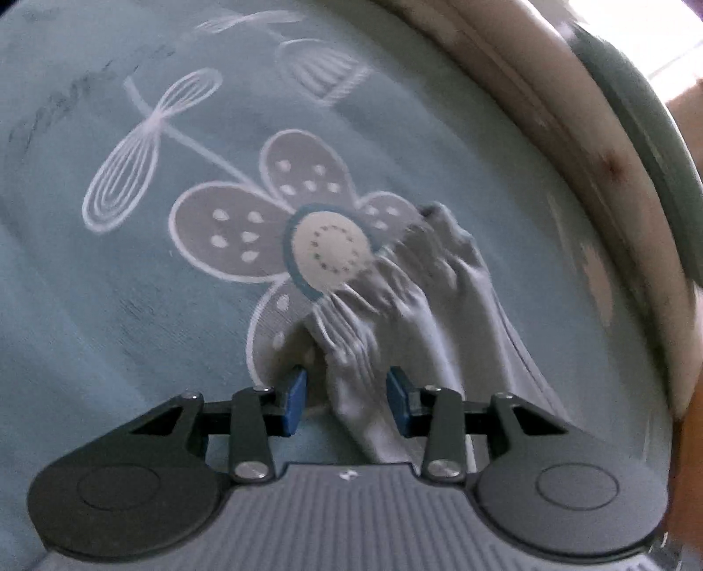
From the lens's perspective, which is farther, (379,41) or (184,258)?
(379,41)

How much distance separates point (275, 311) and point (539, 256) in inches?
9.85

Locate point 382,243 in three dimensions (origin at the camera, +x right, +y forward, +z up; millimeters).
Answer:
(17, 171, 27)

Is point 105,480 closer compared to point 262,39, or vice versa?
point 105,480

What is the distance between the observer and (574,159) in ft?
1.326

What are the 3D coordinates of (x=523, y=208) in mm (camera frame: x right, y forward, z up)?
(169, 277, 84)

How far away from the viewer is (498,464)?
0.188 feet

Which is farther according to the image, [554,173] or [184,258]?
[554,173]

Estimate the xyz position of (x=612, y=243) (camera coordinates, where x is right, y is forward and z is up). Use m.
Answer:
(0.481, 0.445, 0.093)

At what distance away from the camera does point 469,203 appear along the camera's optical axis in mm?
229

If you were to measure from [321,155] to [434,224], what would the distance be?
2.93 inches

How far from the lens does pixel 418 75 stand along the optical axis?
27.0 cm

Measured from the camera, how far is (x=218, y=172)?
140 mm

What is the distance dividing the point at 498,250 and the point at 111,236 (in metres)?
0.245

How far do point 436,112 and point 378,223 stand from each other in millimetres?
161

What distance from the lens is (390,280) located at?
15.2 centimetres

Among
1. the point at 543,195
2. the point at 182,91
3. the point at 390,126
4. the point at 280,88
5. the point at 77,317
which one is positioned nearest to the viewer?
the point at 77,317

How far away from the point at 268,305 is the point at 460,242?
0.101m

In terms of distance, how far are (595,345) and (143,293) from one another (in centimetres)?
40.8

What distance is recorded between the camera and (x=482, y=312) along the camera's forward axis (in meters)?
0.150

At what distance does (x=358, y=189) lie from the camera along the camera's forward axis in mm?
178

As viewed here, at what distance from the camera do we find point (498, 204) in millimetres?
253

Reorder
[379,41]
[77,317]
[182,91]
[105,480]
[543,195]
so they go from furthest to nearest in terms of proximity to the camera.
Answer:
[543,195] → [379,41] → [182,91] → [77,317] → [105,480]
